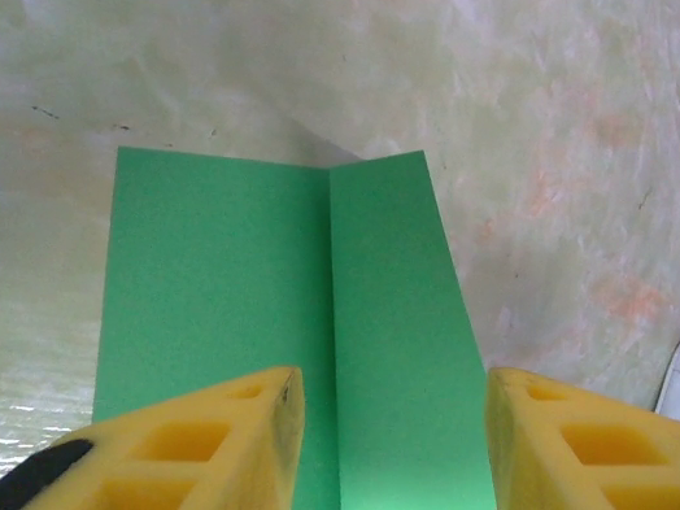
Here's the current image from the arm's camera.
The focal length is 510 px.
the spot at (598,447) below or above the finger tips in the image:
Below
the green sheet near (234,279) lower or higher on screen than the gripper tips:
Higher
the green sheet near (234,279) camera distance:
0.15 m
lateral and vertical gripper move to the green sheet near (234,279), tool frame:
Left by 0.05 m, then down by 0.02 m
